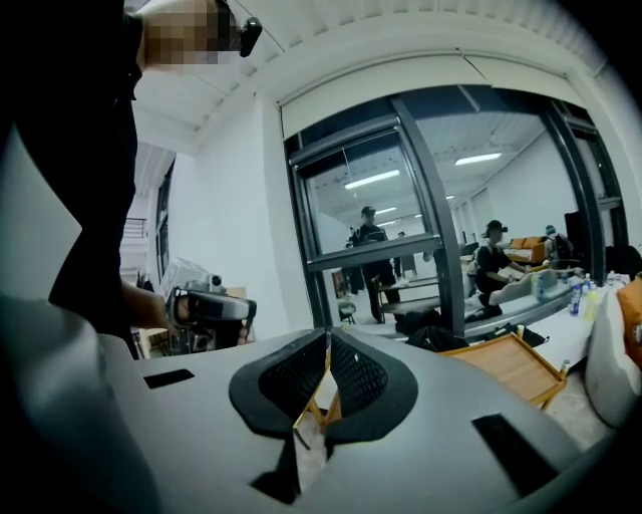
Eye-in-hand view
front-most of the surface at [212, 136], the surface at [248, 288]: surface at [248, 288]
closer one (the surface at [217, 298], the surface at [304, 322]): surface at [217, 298]
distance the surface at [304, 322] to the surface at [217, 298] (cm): 83.3
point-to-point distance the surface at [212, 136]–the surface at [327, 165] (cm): 143.5
